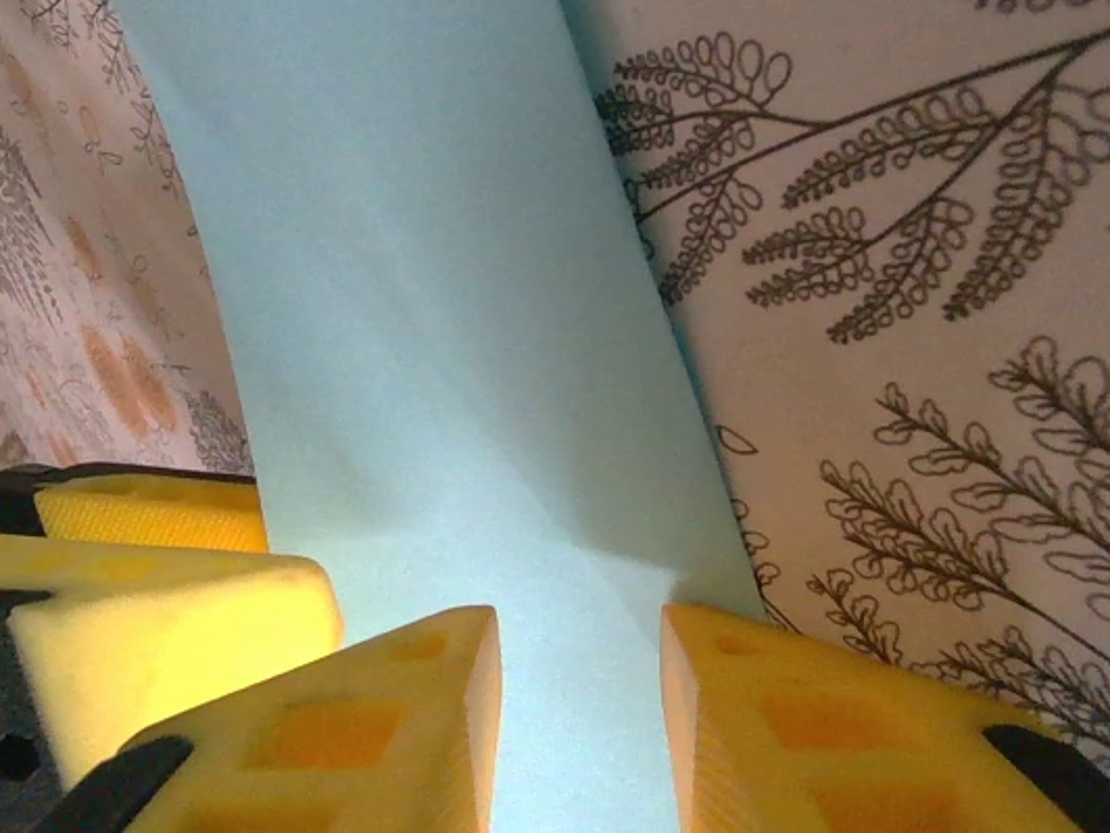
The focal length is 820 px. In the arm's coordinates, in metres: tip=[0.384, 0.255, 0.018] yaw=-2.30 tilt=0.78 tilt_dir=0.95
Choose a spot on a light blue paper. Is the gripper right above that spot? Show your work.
Light blue paper: at (474, 416)
Going straight down, the gripper lands at: (626, 607)
Error right in the image ≈ -0.025 m
Error up in the image ≈ 0.016 m
Image right, in the arm's axes = (cos(yaw), sin(yaw)) = (cos(-2.30), sin(-2.30)) = (-0.666, -0.746)
Image up, in the arm's axes = (-sin(yaw), cos(yaw)) = (0.746, -0.666)
Move = error right × image right + error up × image up = -0.025 × (-0.666, -0.746) + 0.016 × (0.746, -0.666) = (0.029, 0.008) m
New position = tip + move = (0.384, 0.255) + (0.029, 0.008) = (0.413, 0.263) m
Distance to move = √(0.029² + 0.008²) = 0.030 m
Lined up (within 0.02 m)? 0.030 ≥ 0.02, so no
